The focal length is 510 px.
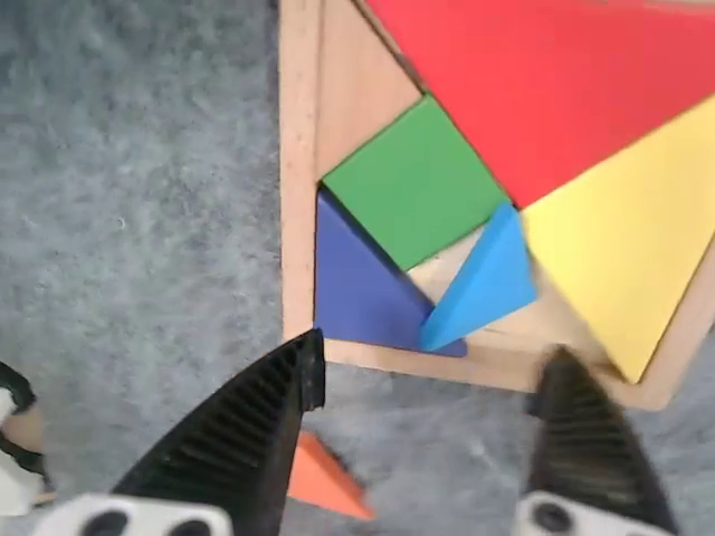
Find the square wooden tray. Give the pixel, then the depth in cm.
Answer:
(298,168), 13.8 cm

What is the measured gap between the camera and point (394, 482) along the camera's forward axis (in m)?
0.212

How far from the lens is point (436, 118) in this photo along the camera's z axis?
12.7 centimetres

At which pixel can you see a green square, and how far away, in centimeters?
(413,184), 13.7 centimeters

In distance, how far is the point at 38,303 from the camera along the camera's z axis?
0.182 meters

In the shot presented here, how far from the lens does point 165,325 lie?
0.590 feet

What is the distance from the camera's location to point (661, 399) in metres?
0.168

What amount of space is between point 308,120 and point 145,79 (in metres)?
0.048

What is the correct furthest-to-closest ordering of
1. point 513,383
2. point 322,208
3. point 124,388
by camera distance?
point 124,388 > point 513,383 > point 322,208

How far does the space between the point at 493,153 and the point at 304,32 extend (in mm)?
56

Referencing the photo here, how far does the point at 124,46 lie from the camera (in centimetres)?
13.6

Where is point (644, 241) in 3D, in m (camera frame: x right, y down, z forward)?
(0.080, -0.006, 0.140)

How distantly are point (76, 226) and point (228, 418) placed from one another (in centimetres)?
10.4

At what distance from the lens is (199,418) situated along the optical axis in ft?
0.310

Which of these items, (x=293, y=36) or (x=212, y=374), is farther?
(x=212, y=374)

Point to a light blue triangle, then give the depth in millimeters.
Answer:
[486, 280], 146 millimeters

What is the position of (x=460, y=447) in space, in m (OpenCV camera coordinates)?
(0.042, 0.072, 0.198)

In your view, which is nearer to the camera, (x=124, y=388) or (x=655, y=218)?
(x=655, y=218)

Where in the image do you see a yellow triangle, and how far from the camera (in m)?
[615,257], 0.143 m

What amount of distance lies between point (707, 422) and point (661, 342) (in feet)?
0.170

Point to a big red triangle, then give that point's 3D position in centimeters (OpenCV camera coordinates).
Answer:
(536, 78), at (4.4, -4.4, 12.1)

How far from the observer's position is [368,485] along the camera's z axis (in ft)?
0.704

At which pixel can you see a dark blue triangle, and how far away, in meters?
(358,290), 0.157 meters
